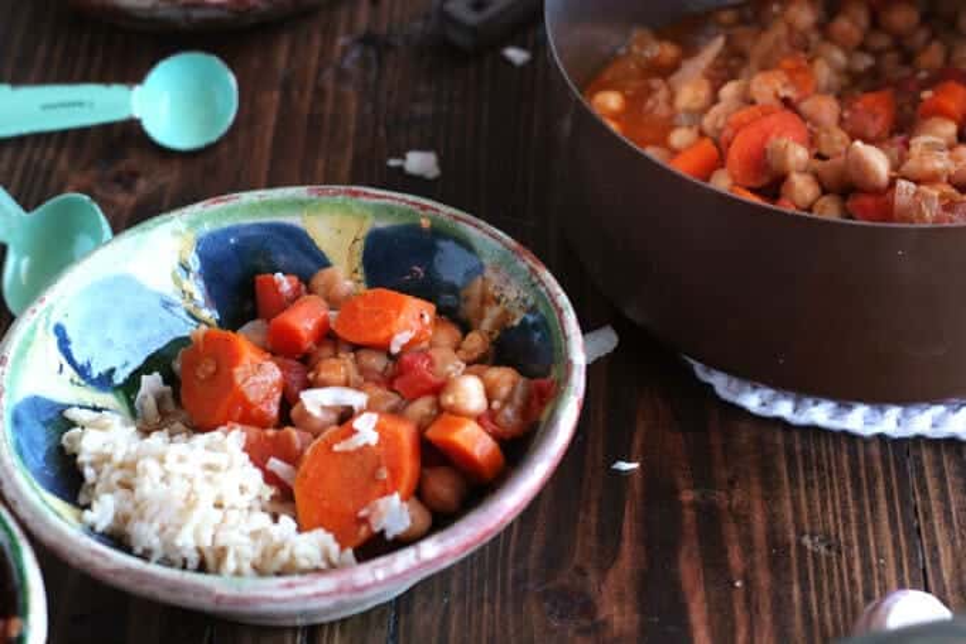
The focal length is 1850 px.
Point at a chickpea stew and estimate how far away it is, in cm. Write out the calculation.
Pixel: (361, 401)
Opposite edges: (182, 364), (526, 432)
Size in the image = sqrt((526 - 182)^2 + (432 - 364)^2) = 351 px
Physical size: about 8.7 cm
Depth = focal length * physical size / size in the image = 1850 * 8.7 / 351 = 45.9 cm
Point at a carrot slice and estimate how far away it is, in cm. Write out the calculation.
Pixel: (355, 478)
Opposite edges: (299, 523), (415, 428)
Size in the image = sqrt((415 - 299)^2 + (523 - 428)^2) = 150 px
Physical size: about 3.6 cm
Depth = focal length * physical size / size in the image = 1850 * 3.6 / 150 = 44.4 cm
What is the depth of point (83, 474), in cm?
44.5
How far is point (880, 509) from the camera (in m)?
0.484
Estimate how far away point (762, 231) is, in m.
0.444
